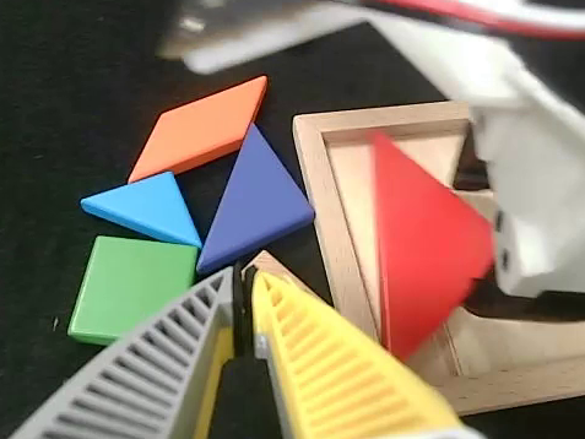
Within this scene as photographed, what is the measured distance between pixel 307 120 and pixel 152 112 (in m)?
0.061

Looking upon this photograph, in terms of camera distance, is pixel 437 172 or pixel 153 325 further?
pixel 437 172

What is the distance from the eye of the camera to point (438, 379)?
18.0 centimetres

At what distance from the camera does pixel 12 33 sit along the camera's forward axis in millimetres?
228

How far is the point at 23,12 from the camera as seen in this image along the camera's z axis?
0.767ft

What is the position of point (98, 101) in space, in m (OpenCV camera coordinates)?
(-0.077, -0.047, 0.216)

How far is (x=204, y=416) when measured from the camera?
0.344 feet

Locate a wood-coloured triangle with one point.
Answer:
[267,267]

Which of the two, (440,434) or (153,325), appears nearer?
(440,434)

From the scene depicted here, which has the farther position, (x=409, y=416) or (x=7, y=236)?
(x=7, y=236)

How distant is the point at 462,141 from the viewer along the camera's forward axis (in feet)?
0.679

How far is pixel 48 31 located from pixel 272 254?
13.9cm

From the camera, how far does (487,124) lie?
127 millimetres

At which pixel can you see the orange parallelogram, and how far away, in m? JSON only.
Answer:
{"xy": [202, 125], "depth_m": 0.207}

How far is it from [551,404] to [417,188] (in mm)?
80

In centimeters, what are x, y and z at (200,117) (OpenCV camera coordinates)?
(-3.5, -3.9, 20.9)

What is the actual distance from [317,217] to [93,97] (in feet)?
0.331

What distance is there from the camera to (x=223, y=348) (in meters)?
0.118

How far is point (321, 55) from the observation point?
0.240 m
